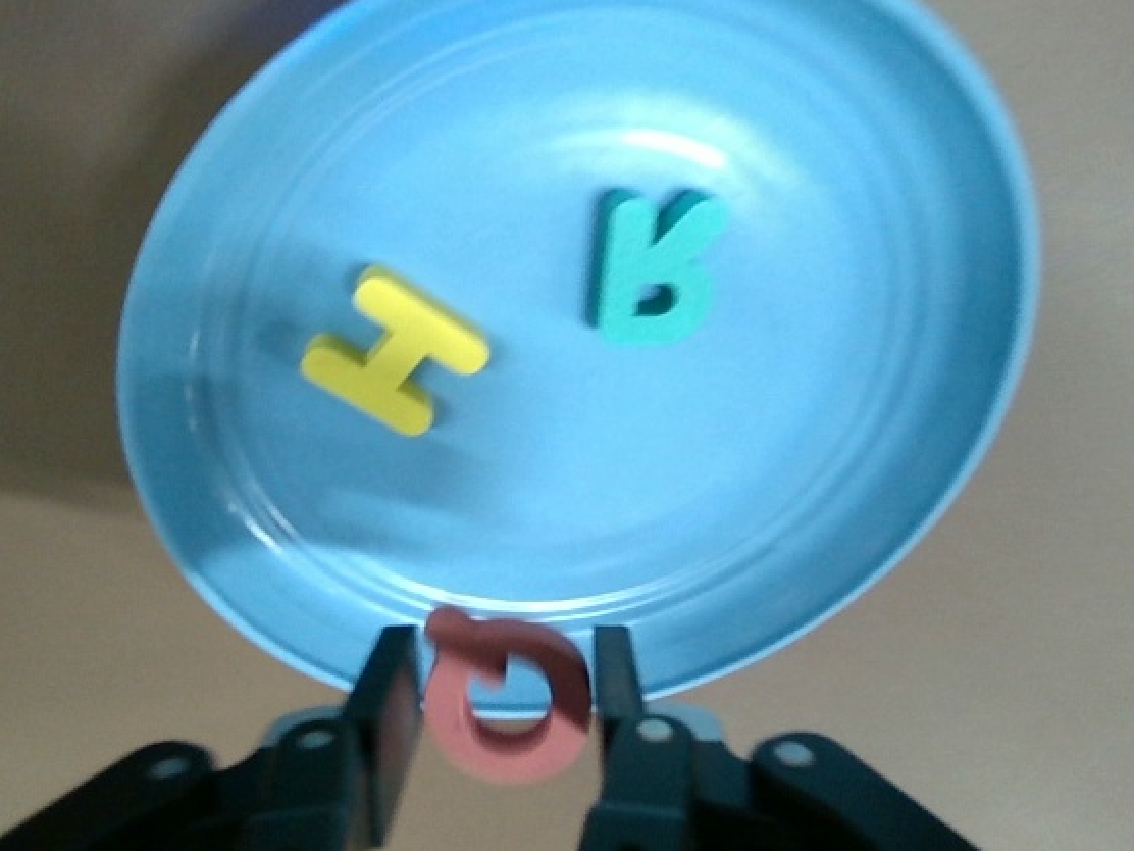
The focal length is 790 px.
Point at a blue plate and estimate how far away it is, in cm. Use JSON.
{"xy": [880, 152], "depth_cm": 16.6}
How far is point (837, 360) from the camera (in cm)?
19.9
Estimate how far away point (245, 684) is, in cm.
22.5
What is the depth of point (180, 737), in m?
0.232
